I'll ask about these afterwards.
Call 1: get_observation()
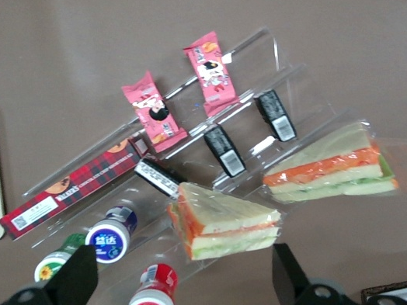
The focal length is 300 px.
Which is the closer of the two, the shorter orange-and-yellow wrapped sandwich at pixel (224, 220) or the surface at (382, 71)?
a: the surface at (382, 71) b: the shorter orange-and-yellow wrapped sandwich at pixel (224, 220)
b: the shorter orange-and-yellow wrapped sandwich at pixel (224, 220)
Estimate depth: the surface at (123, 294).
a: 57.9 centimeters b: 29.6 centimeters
a: 57.9 centimeters
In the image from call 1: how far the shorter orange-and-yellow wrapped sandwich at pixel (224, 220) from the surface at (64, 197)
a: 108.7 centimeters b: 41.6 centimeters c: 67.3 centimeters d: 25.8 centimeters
d: 25.8 centimeters
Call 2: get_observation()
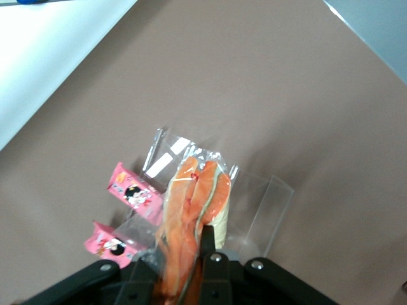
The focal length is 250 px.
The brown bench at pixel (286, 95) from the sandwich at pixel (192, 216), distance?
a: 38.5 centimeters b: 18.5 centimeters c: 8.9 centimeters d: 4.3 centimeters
a: 38.5 centimeters
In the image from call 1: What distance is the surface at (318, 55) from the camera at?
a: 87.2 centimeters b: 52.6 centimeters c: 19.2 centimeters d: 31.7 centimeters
b: 52.6 centimeters
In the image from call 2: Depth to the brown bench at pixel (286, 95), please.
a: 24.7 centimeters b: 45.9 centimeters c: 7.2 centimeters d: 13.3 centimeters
b: 45.9 centimeters
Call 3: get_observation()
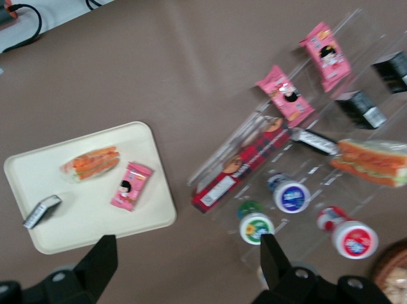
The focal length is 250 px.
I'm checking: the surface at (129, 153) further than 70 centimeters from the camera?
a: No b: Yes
a: No
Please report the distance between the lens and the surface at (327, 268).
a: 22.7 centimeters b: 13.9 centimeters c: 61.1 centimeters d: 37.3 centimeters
c: 61.1 centimeters
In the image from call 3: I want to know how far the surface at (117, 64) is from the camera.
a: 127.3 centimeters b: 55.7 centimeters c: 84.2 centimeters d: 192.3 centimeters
b: 55.7 centimeters
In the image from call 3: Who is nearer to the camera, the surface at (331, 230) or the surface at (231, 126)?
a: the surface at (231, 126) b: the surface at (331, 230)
b: the surface at (331, 230)
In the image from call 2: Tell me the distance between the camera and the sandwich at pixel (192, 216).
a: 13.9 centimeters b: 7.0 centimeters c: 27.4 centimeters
a: 13.9 centimeters
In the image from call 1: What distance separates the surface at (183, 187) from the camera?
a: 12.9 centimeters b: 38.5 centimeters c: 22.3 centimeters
b: 38.5 centimeters
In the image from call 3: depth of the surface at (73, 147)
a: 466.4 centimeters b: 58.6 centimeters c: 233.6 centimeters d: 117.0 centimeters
b: 58.6 centimeters
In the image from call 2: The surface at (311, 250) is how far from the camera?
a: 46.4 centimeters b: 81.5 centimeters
a: 46.4 centimeters
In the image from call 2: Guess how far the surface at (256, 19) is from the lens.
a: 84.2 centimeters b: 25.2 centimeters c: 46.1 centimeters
c: 46.1 centimeters
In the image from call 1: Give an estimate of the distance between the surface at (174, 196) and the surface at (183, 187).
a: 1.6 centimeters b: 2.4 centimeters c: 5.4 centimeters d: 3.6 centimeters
d: 3.6 centimeters
